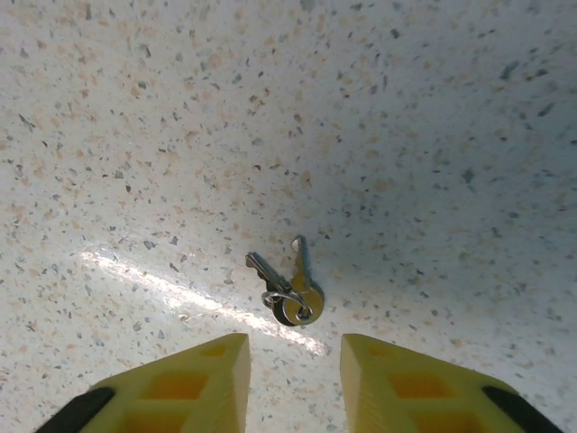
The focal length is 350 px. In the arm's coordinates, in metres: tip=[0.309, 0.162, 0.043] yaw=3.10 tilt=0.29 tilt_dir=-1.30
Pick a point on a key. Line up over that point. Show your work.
Key: pixel (299, 275)
Spot straight below the gripper: (302, 303)
Offset right in the picture ~ 0.000 m
Offset up in the picture ~ 0.010 m
Picture right, in the arm's axes = (cos(yaw), sin(yaw)) = (cos(3.10), sin(3.10)) = (-0.999, 0.042)
Picture up, in the arm's axes = (-sin(yaw), cos(yaw)) = (-0.042, -0.999)
Move = offset right * picture right + offset up * picture up = 0.000 * (-0.999, 0.042) + 0.010 * (-0.042, -0.999) = (0.000, -0.010) m
New position = tip + move = (0.309, 0.162) + (0.000, -0.010) = (0.309, 0.152) m
Length of the move = sqrt(0.000**2 + (-0.010)**2) = 0.010 m
Lined up to begin with (within 0.02 m)? 0.010 < 0.02, so yes
